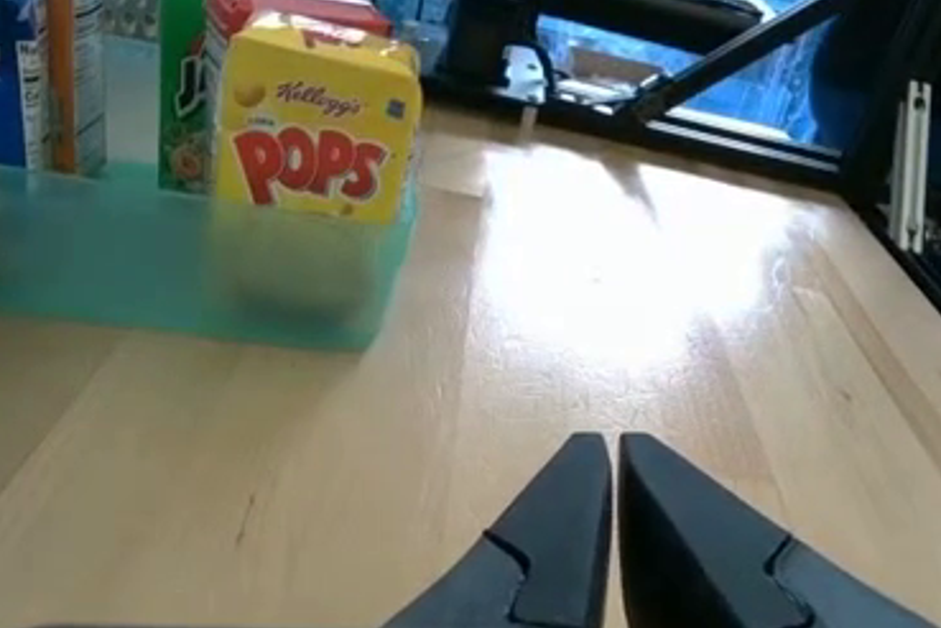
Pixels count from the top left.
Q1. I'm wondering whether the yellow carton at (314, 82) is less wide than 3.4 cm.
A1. No.

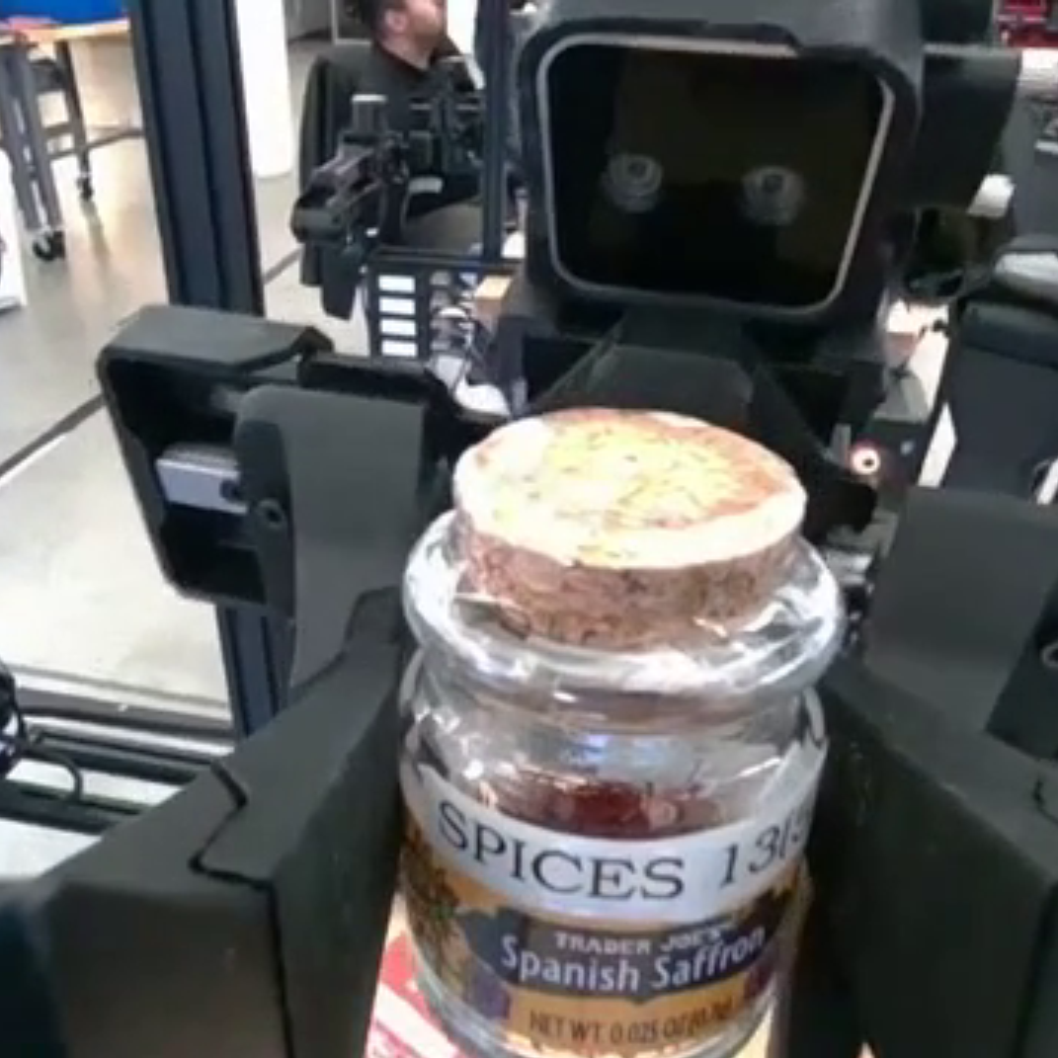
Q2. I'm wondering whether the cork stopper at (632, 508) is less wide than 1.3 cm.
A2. No.

